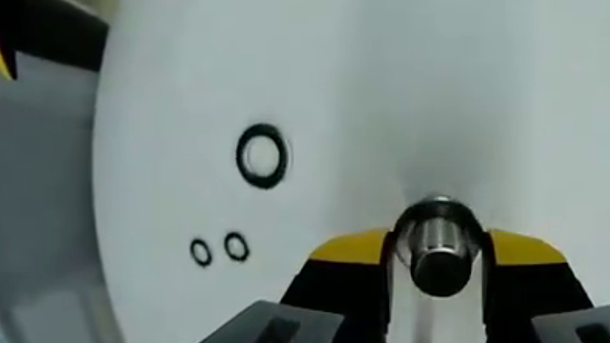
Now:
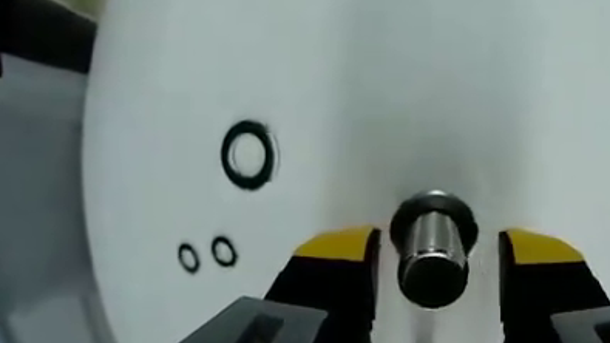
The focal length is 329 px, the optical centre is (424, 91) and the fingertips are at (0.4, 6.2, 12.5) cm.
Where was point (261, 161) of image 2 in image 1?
[275, 162]
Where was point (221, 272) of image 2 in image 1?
[233, 266]
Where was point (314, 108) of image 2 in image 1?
[324, 115]
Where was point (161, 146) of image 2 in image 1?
[173, 145]
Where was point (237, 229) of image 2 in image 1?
[249, 225]
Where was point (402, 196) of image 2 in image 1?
[409, 200]
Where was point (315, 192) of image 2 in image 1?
[324, 192]
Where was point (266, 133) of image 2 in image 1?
[280, 136]
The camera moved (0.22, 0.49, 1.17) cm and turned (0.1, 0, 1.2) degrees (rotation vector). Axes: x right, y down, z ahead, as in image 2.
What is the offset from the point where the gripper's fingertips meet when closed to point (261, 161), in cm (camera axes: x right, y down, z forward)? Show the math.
Match in image 1: (275, 162)
Lens distortion: too large to triangulate
Estimated depth ≈ 14.3 cm
Right of the camera ≈ -7.9 cm
Down from the camera ≈ 3.4 cm
From the fingertips = (right, down, depth) - fingertips = (-7.9, 3.4, 14.3) - (0.4, 6.2, 12.5) = (-8.3, -2.8, 1.8) cm
Would the fingertips close on that exact spot? no
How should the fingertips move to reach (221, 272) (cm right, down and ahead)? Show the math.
Match in image 1: (233, 266)
Lens distortion: too large to triangulate
Estimated depth ≈ 13.3 cm
Right of the camera ≈ -11.0 cm
Down from the camera ≈ 9.8 cm
From the fingertips = (right, down, depth) - fingertips = (-11.0, 9.8, 13.3) - (0.4, 6.2, 12.5) = (-11.4, 3.6, 0.8) cm
Would the fingertips close on that exact spot? no
